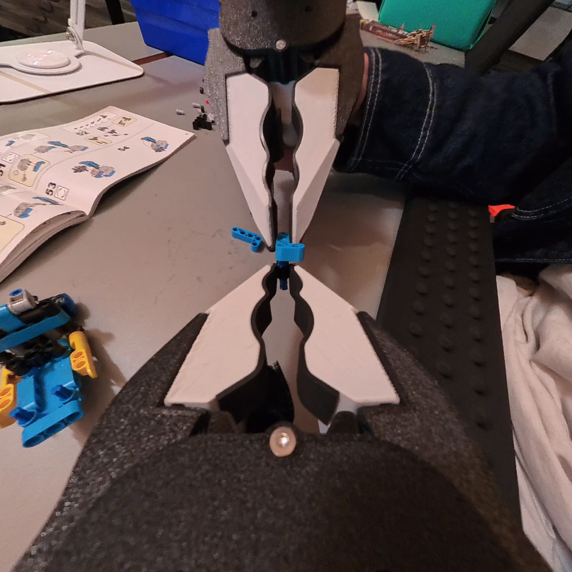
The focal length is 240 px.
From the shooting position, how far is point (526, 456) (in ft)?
0.648

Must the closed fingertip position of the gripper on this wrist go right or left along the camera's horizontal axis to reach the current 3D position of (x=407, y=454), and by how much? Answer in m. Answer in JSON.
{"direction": "right", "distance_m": 0.025}

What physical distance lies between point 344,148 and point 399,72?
7.5 cm

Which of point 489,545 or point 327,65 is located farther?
point 327,65

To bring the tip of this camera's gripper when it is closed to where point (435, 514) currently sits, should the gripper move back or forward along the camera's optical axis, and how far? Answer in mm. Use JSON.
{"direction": "back", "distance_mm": 111}

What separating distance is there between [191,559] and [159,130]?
1.313ft

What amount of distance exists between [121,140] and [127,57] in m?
0.285

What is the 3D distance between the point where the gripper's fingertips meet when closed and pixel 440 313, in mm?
140

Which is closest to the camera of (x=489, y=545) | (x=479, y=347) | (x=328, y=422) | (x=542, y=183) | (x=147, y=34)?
(x=489, y=545)

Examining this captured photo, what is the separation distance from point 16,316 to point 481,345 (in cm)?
30.4

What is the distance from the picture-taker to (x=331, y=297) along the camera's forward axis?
0.103 meters

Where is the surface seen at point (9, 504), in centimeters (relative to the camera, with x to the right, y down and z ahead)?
(-13.6, 10.7, 11.8)

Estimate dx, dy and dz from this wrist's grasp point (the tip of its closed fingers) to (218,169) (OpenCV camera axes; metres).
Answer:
(-0.082, -0.128, 0.140)

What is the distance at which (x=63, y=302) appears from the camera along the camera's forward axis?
0.522ft

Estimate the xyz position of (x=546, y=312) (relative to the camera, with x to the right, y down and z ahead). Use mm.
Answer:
(289, 30, 266)

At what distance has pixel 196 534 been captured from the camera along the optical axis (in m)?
0.040

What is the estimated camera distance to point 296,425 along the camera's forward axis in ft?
0.509

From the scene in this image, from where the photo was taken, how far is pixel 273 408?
6.13 inches

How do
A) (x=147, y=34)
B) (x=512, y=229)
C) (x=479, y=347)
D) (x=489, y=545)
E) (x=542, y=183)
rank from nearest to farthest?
(x=489, y=545), (x=479, y=347), (x=542, y=183), (x=512, y=229), (x=147, y=34)

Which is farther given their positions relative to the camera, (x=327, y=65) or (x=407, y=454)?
(x=327, y=65)

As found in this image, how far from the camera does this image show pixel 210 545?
39 millimetres

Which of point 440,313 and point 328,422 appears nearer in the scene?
point 328,422

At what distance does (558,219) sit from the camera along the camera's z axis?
23.7 centimetres

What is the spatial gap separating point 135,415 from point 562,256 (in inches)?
14.63

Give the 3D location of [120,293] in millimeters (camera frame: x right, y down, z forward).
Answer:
(-129, 5, 186)

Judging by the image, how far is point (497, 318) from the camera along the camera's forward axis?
0.670 ft

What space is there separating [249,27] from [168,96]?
1.058ft
